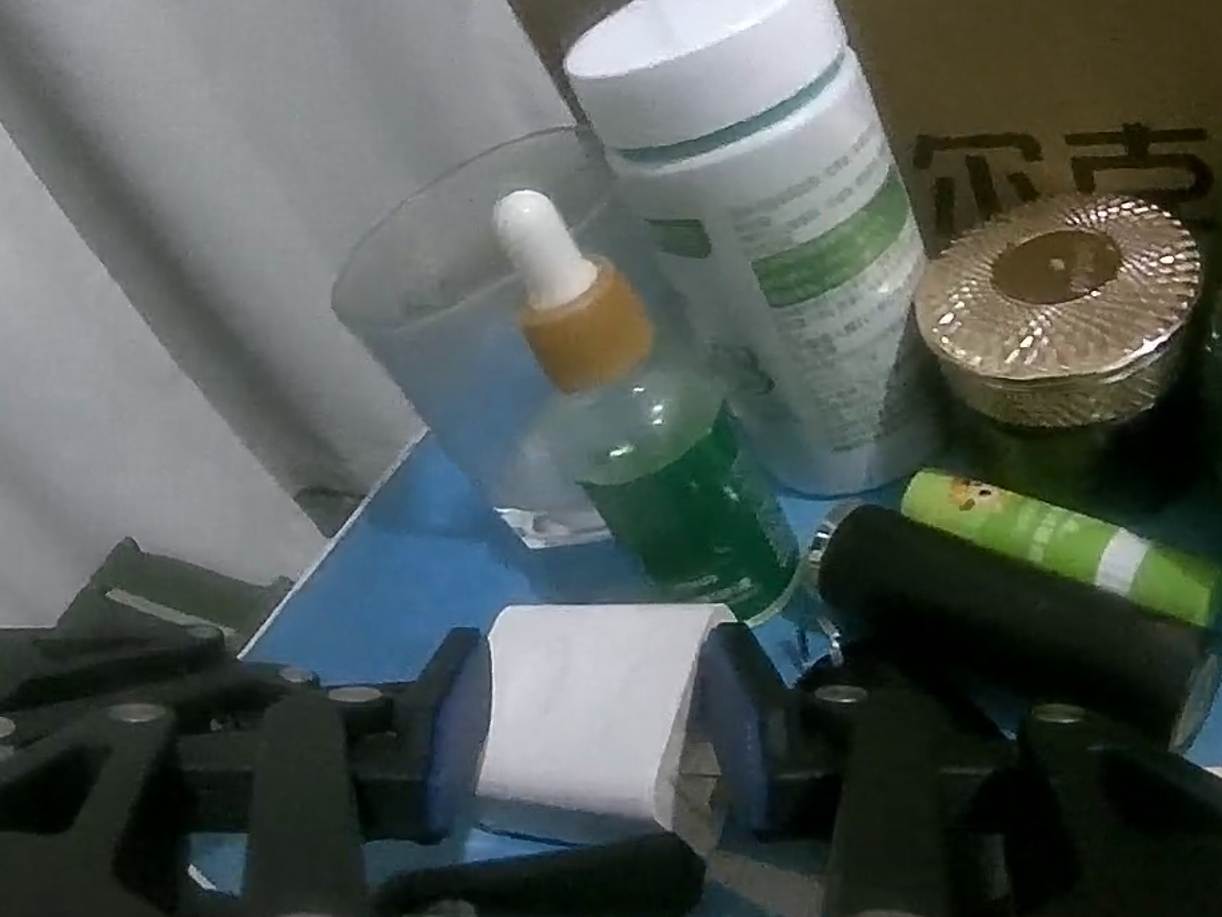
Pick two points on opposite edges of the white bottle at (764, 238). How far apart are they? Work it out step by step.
Actual size ≈ 4.7 cm
Endpoints: (670, 279), (901, 179)
Size in pixels = √((901 − 670)² + (279 − 179)²) = 252 px
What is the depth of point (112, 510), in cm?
91.7
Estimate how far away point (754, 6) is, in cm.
15.5
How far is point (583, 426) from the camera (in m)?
0.171
